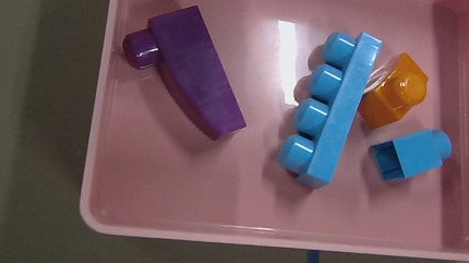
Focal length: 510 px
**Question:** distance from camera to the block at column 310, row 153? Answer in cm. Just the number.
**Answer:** 36.9

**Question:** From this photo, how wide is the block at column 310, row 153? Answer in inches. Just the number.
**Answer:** 1.4

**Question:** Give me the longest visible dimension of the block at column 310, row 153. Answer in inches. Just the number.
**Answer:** 4.7

